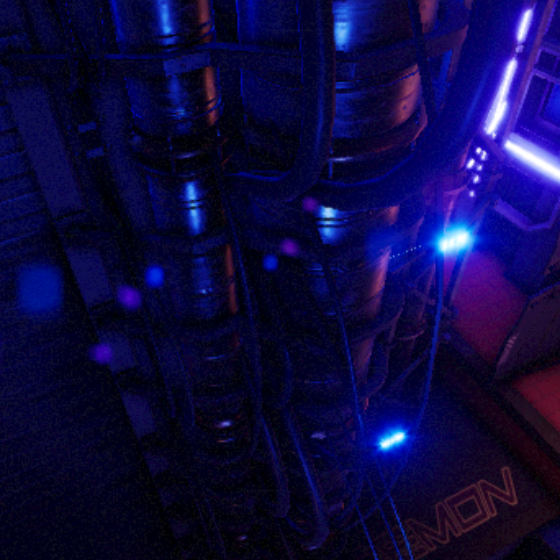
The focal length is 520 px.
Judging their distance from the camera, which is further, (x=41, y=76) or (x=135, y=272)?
(x=135, y=272)

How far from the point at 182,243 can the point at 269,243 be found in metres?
0.92

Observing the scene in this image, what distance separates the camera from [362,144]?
4.71 metres

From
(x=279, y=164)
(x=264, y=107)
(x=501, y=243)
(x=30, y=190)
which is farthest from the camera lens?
(x=501, y=243)

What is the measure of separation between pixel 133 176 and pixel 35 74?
175 cm

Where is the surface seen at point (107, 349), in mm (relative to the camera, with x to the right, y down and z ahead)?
(-2520, 995, 7339)

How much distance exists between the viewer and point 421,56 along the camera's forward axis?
9.67ft

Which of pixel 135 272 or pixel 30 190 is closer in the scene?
pixel 135 272

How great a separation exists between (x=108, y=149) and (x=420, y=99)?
3.18 m

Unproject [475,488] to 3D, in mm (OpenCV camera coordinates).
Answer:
(5815, 6320, 16906)

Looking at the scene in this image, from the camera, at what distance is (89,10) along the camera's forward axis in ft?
14.9

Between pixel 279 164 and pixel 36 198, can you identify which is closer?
pixel 279 164

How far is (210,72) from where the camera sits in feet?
15.0

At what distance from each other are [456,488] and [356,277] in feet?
43.9

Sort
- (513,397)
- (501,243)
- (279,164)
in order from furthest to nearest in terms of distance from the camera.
1. (501,243)
2. (513,397)
3. (279,164)

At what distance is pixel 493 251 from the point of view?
21475 mm

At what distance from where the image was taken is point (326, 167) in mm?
4882

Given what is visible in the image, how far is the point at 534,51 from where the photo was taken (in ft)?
33.8

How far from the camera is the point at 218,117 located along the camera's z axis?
195 inches

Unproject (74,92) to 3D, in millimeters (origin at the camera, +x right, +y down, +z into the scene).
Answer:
(-2002, -1819, 4827)

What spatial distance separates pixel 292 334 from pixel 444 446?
13.4 metres

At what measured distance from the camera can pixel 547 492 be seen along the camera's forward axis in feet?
55.2

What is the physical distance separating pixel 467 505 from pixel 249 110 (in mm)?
15356
